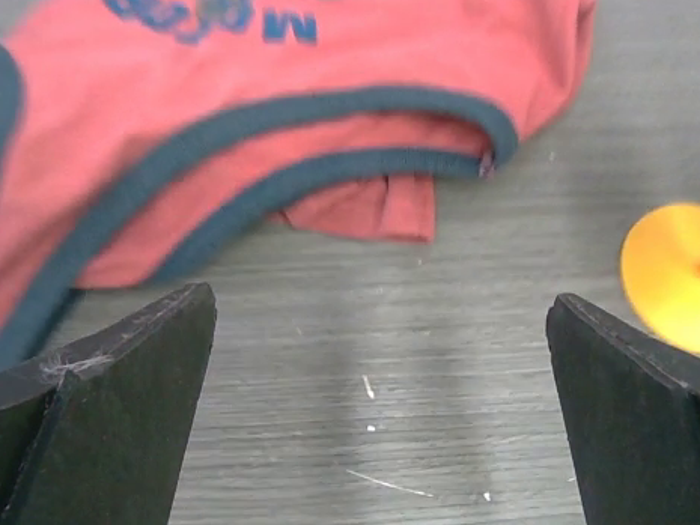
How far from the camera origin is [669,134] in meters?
0.298

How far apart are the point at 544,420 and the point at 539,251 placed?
79 mm

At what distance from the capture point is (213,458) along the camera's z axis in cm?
25.9

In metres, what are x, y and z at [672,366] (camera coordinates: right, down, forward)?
(0.052, 0.017, 0.092)

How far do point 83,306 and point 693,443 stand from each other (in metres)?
0.268

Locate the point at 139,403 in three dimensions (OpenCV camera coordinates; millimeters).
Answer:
(-37, 25, 109)

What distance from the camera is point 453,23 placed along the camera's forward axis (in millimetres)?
304

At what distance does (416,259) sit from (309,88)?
9.6 centimetres

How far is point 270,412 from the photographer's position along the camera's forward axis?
264 mm

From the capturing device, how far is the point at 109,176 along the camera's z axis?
24.3 centimetres

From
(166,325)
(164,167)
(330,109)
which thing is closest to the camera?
(166,325)

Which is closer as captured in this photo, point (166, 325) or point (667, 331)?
point (166, 325)

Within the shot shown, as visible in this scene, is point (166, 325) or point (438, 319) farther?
point (438, 319)

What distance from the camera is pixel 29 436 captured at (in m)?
0.077

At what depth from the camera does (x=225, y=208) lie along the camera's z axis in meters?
0.257

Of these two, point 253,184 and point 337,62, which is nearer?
point 253,184

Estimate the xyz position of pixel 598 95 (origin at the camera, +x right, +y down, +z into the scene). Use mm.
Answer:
(135, -91, 308)

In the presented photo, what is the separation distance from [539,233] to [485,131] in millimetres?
59

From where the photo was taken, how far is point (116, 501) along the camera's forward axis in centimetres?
10.2

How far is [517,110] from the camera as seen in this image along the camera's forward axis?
0.266 meters

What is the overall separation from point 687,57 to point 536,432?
226 millimetres

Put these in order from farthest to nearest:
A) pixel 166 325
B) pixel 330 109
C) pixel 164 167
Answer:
1. pixel 330 109
2. pixel 164 167
3. pixel 166 325

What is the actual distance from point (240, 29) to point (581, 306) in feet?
0.788
